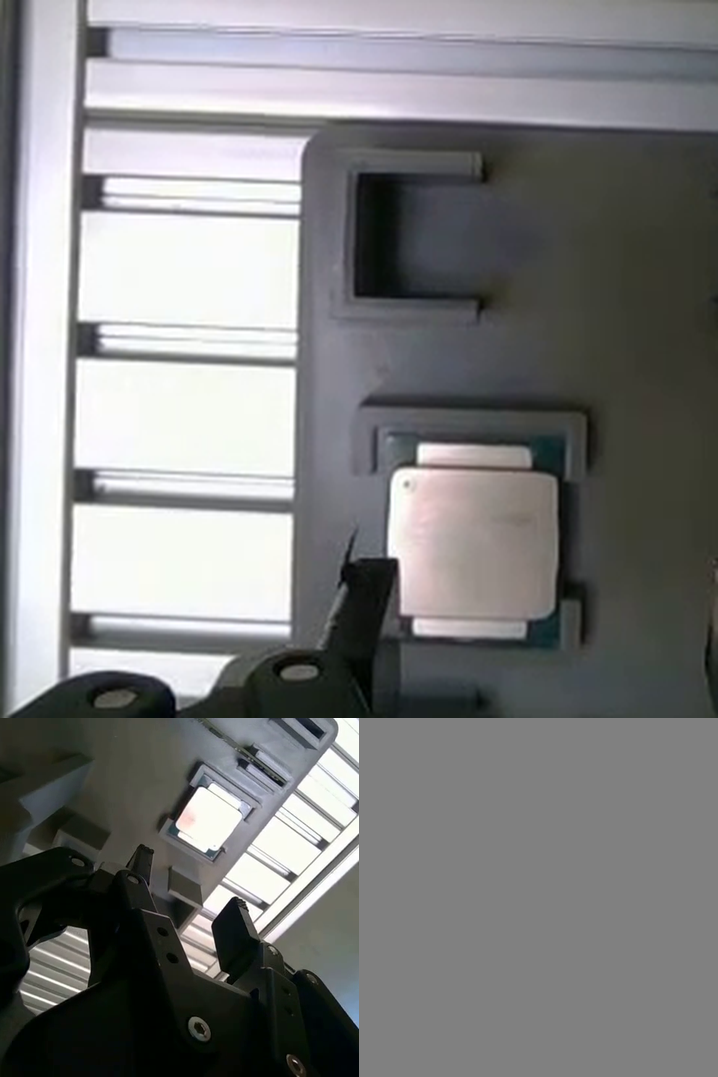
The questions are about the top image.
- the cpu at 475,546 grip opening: 4 centimetres.
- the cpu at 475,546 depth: 26 centimetres.
